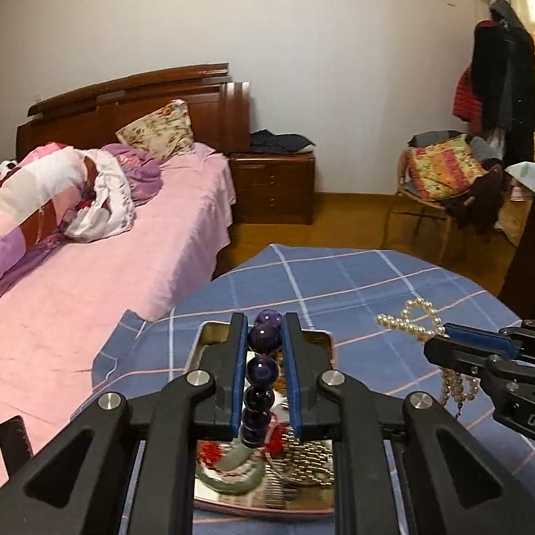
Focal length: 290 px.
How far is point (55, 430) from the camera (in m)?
0.319
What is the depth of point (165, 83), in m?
1.674
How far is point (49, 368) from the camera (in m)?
0.429
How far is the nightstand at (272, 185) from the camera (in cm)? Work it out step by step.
Physical size: about 45.7 cm
Edges: (272, 154), (273, 224)
Size in the image = sqrt((273 - 272)^2 + (224 - 154)^2) = 70 px
Depth = focal length * physical size / size in the image = 290 * 45.7 / 70 = 189.3 cm
